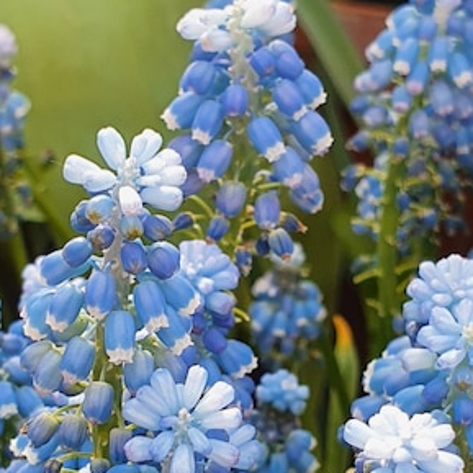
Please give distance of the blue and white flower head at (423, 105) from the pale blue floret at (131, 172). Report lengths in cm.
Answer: 10.4 cm
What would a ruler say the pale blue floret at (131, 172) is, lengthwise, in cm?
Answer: 1.4 cm
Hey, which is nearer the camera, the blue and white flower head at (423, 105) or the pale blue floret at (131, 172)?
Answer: The pale blue floret
